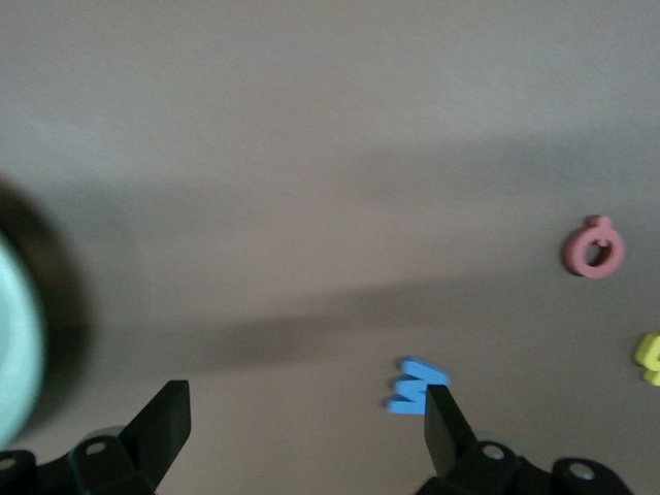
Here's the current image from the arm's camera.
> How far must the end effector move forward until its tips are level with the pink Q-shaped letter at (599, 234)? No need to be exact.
Around 3 in.
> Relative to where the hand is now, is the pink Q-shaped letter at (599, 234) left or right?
Right.
